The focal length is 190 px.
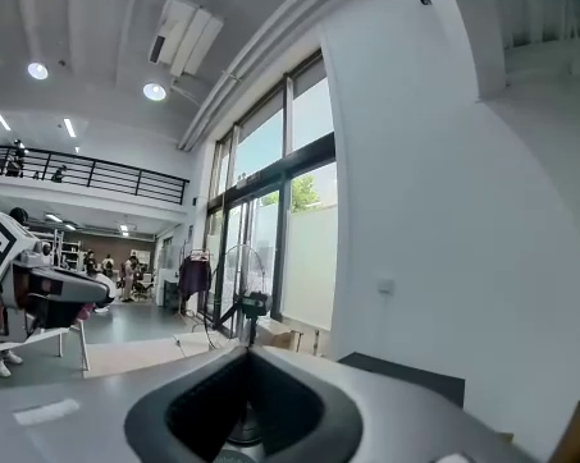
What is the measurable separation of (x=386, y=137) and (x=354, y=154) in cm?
27.8

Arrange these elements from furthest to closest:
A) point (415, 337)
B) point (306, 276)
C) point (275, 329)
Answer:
point (306, 276) → point (275, 329) → point (415, 337)

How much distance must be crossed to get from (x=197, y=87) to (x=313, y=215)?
14.052 ft

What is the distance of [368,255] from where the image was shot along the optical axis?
4.418ft

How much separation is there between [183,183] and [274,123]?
10.865 feet

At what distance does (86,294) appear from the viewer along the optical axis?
15.4 centimetres

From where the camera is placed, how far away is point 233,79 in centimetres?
311.8

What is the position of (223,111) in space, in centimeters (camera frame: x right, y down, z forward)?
(-133.7, -266.9, 379.2)

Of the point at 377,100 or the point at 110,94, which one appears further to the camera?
the point at 110,94

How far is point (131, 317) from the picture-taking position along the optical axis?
276.3 centimetres

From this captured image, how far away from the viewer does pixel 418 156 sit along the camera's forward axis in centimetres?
119.5

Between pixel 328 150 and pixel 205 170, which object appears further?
pixel 205 170

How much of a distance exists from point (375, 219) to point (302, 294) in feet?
3.74

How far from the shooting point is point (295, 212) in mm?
2398

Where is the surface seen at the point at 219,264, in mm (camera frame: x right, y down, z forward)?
(-1326, 615, 3478)

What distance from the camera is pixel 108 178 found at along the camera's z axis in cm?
350.1

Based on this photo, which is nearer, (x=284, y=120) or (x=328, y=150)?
(x=328, y=150)

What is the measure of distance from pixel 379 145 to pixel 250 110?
3.31 metres

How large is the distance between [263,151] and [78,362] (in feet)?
12.69

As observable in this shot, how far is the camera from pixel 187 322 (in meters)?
3.17

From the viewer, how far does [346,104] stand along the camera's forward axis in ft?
5.46

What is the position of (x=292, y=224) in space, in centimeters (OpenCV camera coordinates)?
(3.3, -8.6, 238.7)

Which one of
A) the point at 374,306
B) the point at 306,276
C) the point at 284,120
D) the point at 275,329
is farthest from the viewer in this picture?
the point at 284,120
